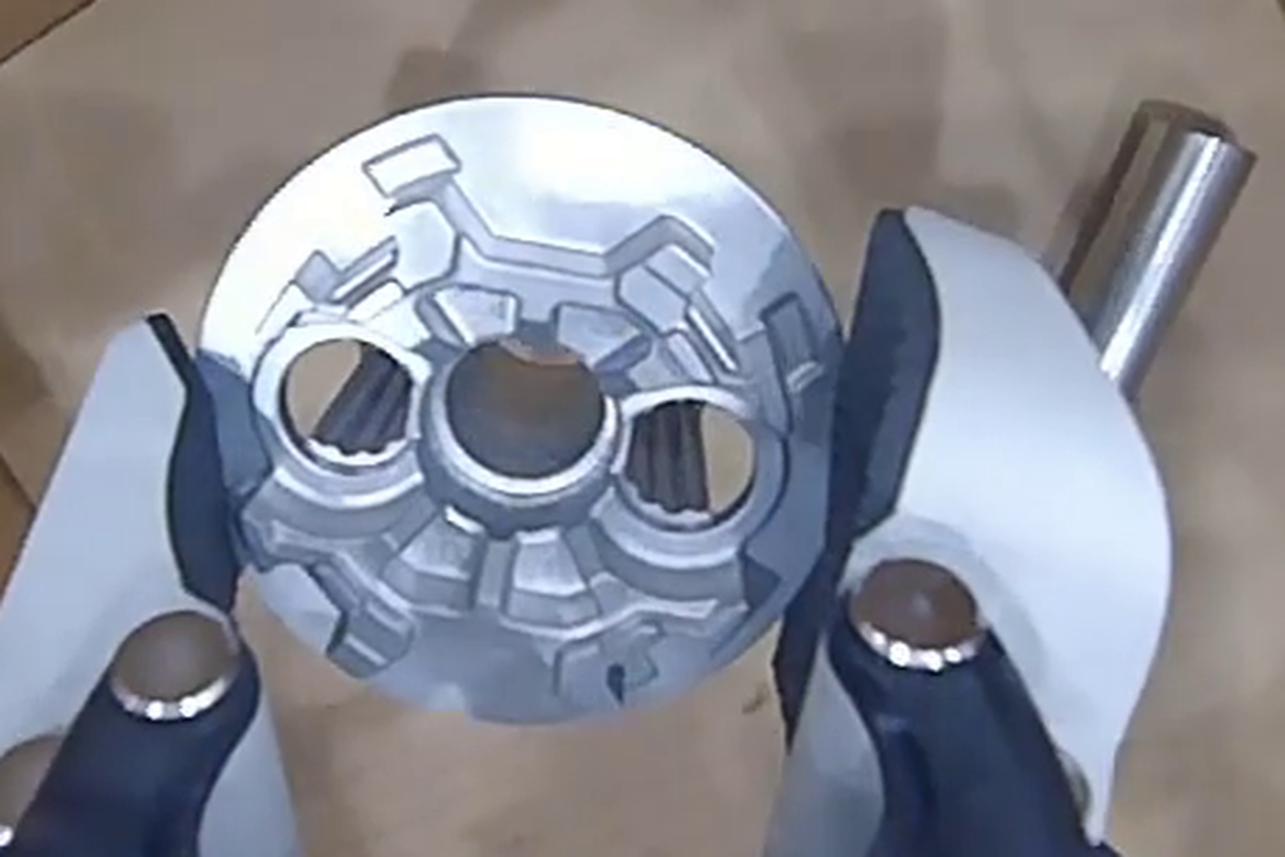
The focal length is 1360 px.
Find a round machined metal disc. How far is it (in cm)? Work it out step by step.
Location: (552, 483)
Edge pixels: (470, 100), (599, 713)
Apparent span = √((599 - 470)² + (713 - 100)²) = 626 px
True span ≈ 5.6 cm
Distance from the camera = focal length · true span / apparent span = 1360 · 5.6 / 626 = 12.2 cm
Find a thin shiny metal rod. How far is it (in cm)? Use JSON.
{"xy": [1149, 228], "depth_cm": 20.2}
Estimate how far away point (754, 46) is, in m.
0.211
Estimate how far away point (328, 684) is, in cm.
24.1
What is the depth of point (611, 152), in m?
0.116
